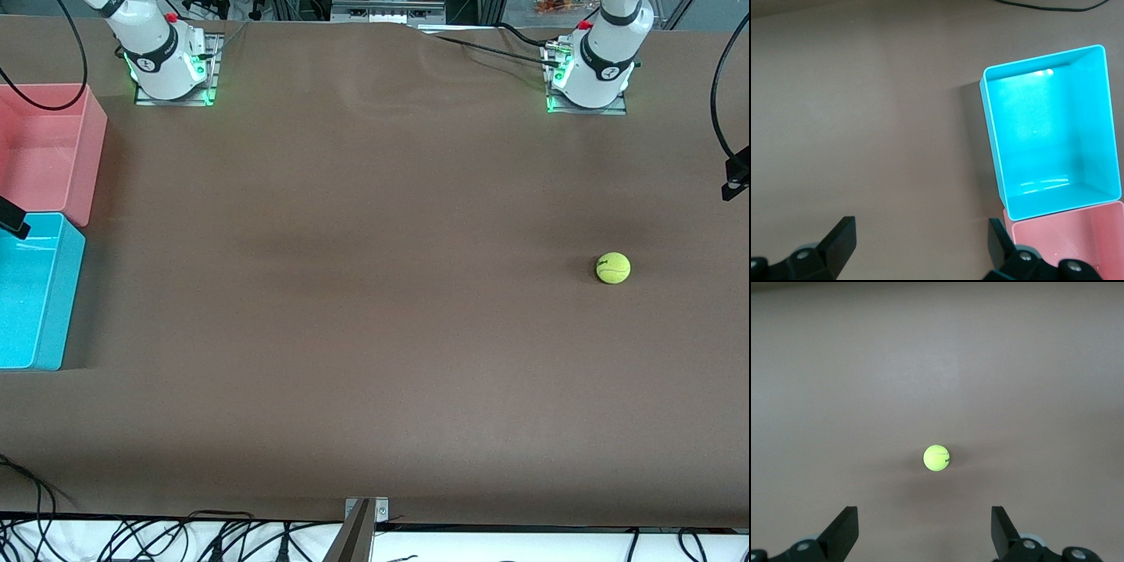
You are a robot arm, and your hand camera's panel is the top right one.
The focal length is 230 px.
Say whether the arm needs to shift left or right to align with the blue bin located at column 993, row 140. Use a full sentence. In this image, the blue bin located at column 993, row 140 sits on the gripper's right.
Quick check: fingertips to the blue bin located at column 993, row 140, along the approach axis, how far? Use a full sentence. The fingertips would draw level with the blue bin located at column 993, row 140 after a forward move of 331 millimetres.
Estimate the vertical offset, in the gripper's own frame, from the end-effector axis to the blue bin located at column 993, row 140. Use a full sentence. According to the wrist camera, the blue bin located at column 993, row 140 sits relative to the claw's center line at 22 millimetres up.
